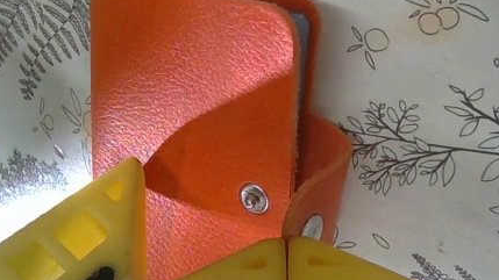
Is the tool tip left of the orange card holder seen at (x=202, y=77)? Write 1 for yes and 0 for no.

0

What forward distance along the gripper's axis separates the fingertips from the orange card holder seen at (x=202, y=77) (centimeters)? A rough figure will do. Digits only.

3

